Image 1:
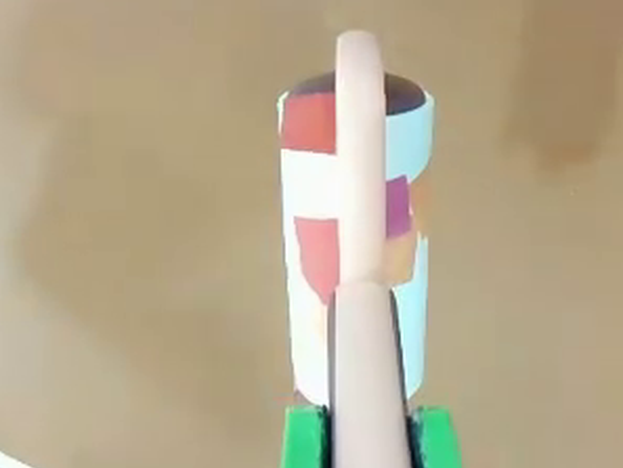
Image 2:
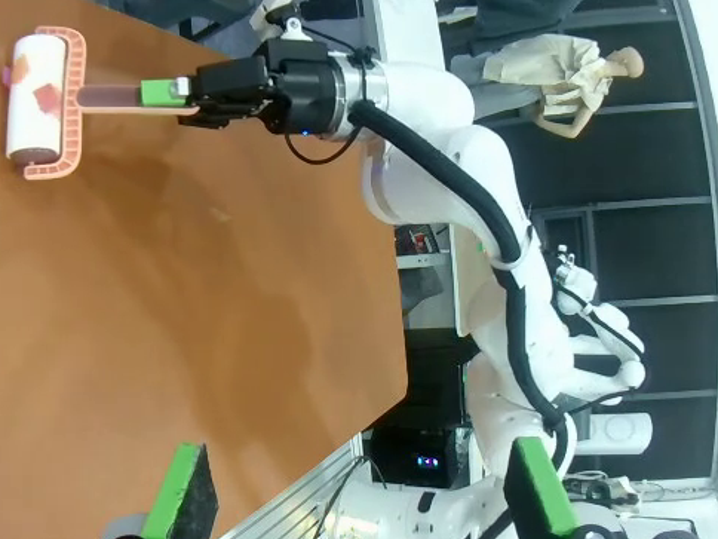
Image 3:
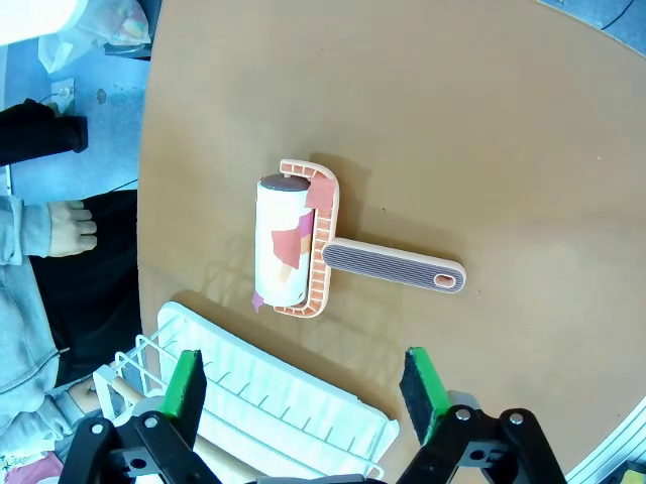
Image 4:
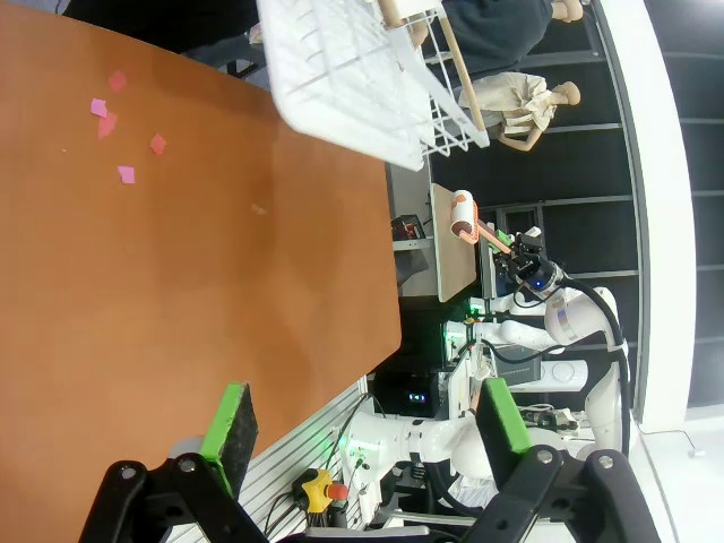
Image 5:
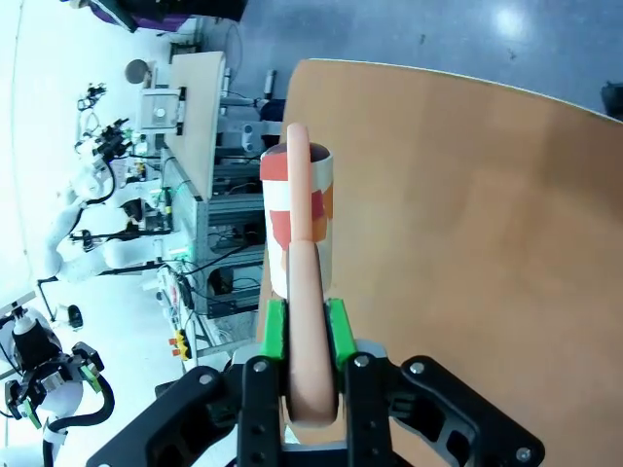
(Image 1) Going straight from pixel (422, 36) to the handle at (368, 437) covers 0.305 m.
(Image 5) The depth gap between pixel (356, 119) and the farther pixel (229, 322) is 1.908 m.
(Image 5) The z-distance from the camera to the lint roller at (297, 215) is 0.182 m.
